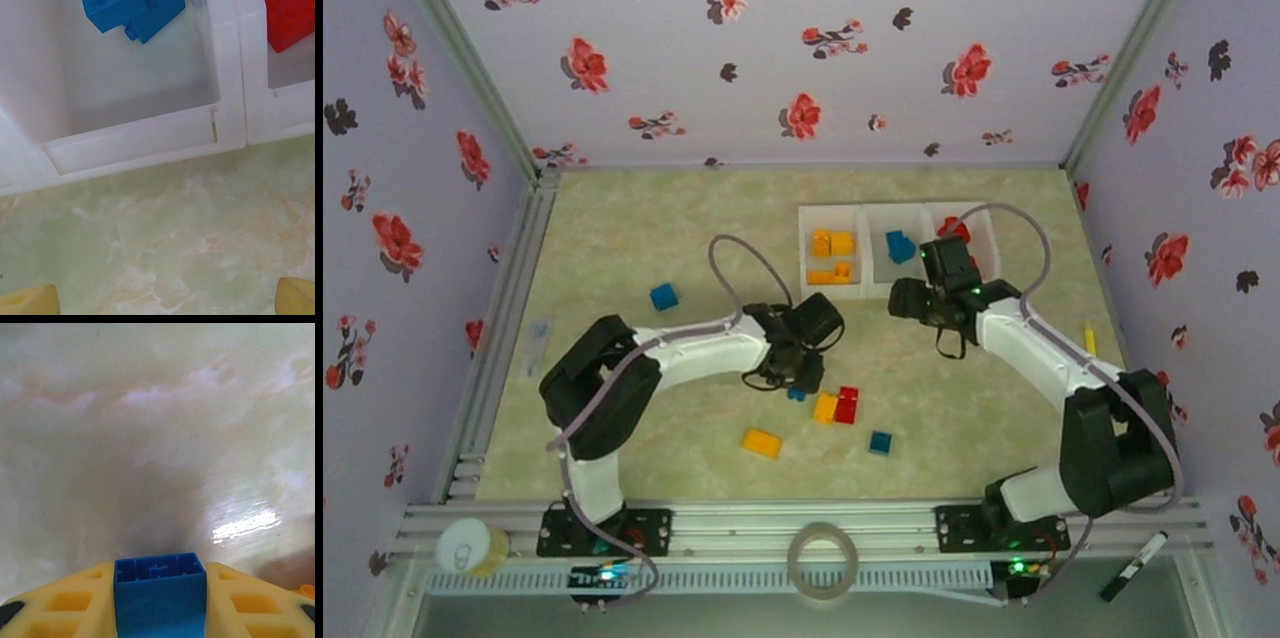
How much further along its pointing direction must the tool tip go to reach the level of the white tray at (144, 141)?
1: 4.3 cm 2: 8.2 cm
2
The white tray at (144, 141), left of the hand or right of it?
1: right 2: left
2
